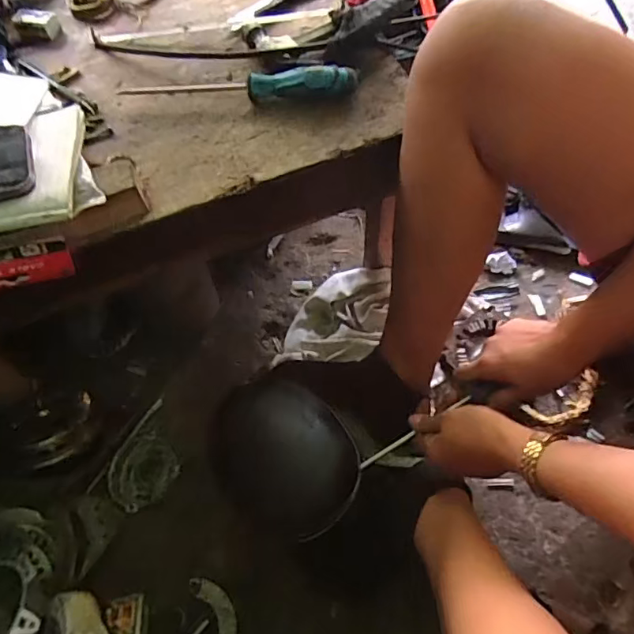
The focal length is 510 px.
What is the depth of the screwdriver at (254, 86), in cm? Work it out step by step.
Edges: (118, 94), (359, 78)
Physical size across the view ≈ 24.9 cm
Size in the image = √((359 - 118)² + (94 - 78)²) = 242 px
Depth = focal length × physical size / size in the image = 510 × 24.9 / 242 = 52.5 cm
